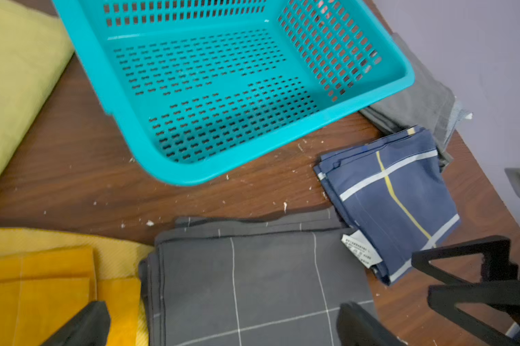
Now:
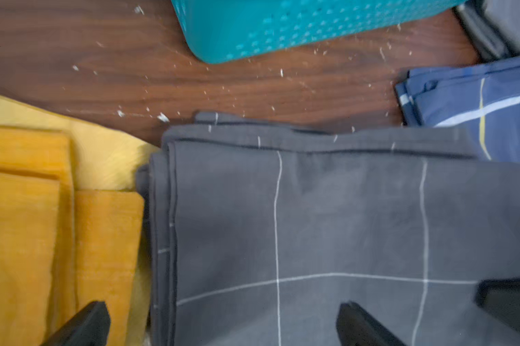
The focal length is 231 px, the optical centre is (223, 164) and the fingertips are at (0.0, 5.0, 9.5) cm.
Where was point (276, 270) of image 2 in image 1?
[237, 322]
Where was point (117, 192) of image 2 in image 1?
[124, 279]
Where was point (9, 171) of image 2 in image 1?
[60, 276]
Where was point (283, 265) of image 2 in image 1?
[241, 318]
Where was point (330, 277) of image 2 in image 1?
[278, 322]
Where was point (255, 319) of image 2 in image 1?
out of view
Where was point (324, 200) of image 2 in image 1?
[264, 267]
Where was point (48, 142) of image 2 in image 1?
[80, 254]
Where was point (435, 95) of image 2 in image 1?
[342, 170]
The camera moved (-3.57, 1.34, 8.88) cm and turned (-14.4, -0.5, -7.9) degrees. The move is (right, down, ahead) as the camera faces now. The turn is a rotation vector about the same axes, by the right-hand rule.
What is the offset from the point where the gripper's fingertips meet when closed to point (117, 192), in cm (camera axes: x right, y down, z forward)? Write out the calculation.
Same point in image 1: (124, 279)
Lens distortion: small
With the camera's turn undone = (124, 279) rotated by (14.4, 0.5, 7.9) degrees = (124, 200)
Parallax in y = 200 − 192 = 8 px, too small to triangulate
Depth by eye ≈ 12.0 cm
Right of the camera = (x − centre x) × depth / focal length = (117 − 223) × 12.0 / 231 = -5.5 cm
Down from the camera = (y − centre y) × depth / focal length = (192 − 164) × 12.0 / 231 = 1.5 cm
Offset = (right, down, depth) − fingertips = (-5.5, 1.5, 12.0) − (0.0, 5.0, 9.5) = (-5.5, -3.5, 2.5) cm
Between the fingers? no
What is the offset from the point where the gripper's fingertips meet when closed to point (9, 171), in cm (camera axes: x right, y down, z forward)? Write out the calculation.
Same point in image 1: (60, 276)
Lens distortion: small
With the camera's turn undone = (60, 276) rotated by (14.4, 0.5, 7.9) degrees = (65, 190)
Parallax in x = 65 − 9 = 56 px
Pixels from centre = 65 − 223 = -158 px
Depth = (focal length × move right − pixels from centre × move ahead) / parallax = (231 × (-3.57) − (-158) × 8.88) / 56 = (-824.67 − (-1403.04)) / 56 = 578.37 / 56 = 10.3 cm
Right of the camera = (x − centre x) × depth / focal length = (9 − 223) × 10.3 / 231 = -9.5 cm
Down from the camera = (y − centre y) × depth / focal length = (171 − 164) × 10.3 / 231 = 0.3 cm
Offset = (right, down, depth) − fingertips = (-9.5, 0.3, 10.3) − (0.0, 5.0, 9.5) = (-9.5, -4.7, 0.8) cm
Between the fingers? no
